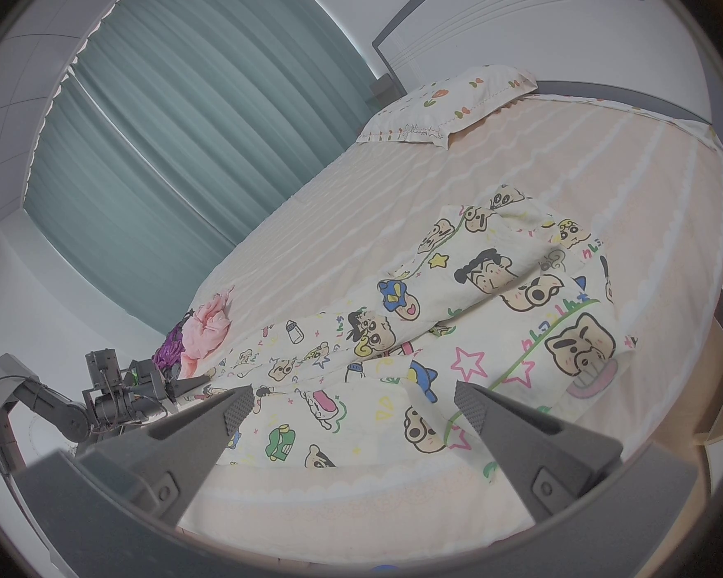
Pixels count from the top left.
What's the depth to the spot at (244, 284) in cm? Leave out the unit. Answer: 66.0
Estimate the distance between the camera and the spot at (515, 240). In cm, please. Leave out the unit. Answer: 16.0
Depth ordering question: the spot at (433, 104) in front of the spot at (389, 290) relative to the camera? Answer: Nope.
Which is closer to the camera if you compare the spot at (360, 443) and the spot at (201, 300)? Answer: spot at (360, 443)
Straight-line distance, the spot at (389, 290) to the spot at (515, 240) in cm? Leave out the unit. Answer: 12.7
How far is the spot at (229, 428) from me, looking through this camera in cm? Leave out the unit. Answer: 6.8
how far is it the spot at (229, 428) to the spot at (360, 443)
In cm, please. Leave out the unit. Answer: 14.0
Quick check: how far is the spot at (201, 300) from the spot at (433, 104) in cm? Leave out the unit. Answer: 134.5
